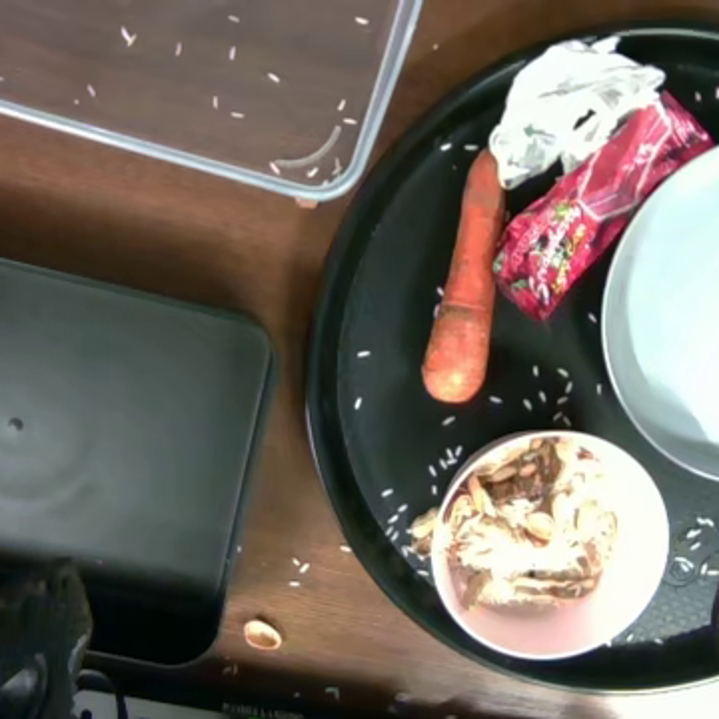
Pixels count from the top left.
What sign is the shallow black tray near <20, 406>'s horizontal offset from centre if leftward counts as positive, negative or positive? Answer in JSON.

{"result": "positive"}

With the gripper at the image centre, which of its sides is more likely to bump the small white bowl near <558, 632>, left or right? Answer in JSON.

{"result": "right"}

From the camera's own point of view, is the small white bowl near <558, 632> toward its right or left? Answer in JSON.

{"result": "right"}

